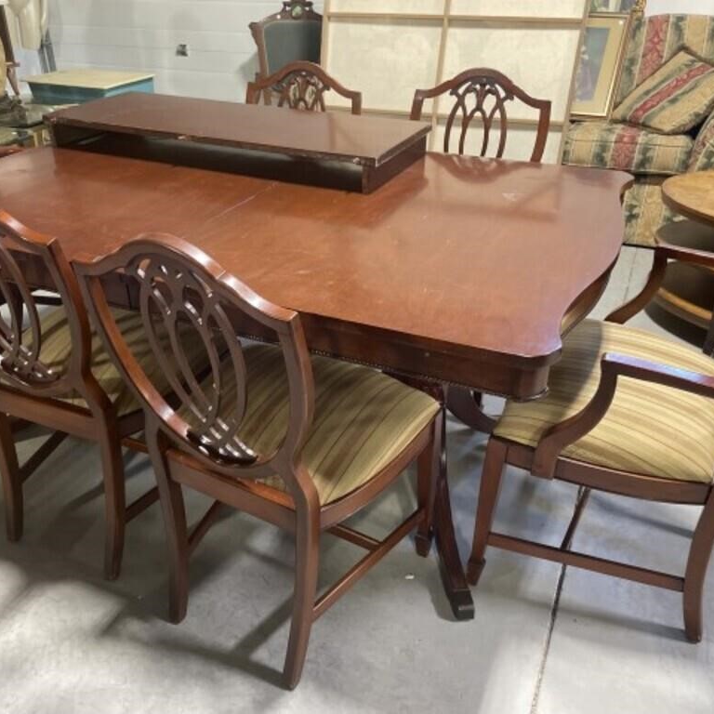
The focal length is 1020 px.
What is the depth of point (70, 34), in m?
5.834
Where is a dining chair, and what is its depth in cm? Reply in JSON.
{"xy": [265, 422], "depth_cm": 217.2}
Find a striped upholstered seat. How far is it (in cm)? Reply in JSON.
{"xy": [339, 418], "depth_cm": 219.0}
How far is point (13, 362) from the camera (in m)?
2.241
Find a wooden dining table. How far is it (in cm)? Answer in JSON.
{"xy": [363, 260], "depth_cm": 213.8}
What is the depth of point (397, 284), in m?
2.033
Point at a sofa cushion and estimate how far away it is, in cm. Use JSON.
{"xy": [680, 94], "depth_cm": 449.7}
